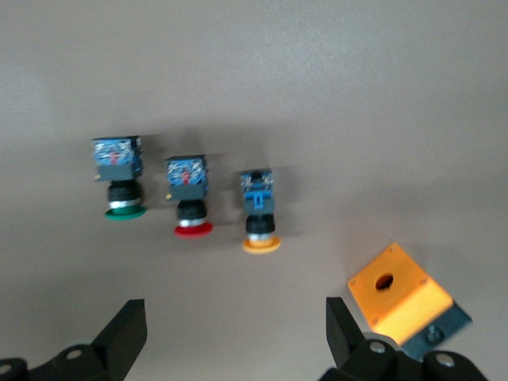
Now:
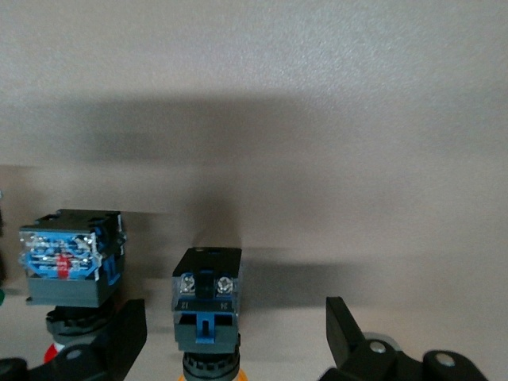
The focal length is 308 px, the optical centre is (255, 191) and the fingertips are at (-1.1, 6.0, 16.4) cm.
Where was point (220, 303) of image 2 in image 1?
[265, 186]
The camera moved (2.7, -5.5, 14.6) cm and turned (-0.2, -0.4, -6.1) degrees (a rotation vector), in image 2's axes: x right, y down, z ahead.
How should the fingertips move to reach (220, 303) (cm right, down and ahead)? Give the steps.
Same point in image 1: (265, 186)
Lens distortion: small
Corrected for the turn = (265, 186) rotated by (0.2, 0.4, 6.1) degrees = (268, 186)
Parallax in y = 186 - 303 = -117 px
Pixels from centre = 186 - 191 = -5 px
Depth = (focal length · move down - pixels from centre · move ahead) / parallax = (308 · (-5.5) - (-5) · 14.6) / (-117) = (-1694 - (-73)) / (-117) = -1621 / (-117) = 13.9 cm
Right of the camera = (x - centre x) · depth / focal length = (220 - 255) · 13.9 / 308 = -1.6 cm
Down from the camera = (y - centre y) · depth / focal length = (303 - 191) · 13.9 / 308 = 5.1 cm
Offset = (right, down, depth) - fingertips = (-1.6, 5.1, 13.9) - (-1.1, 6.0, 16.4) = (-0.5, -0.9, -2.5) cm
Would closing now pinch that exact spot? maybe
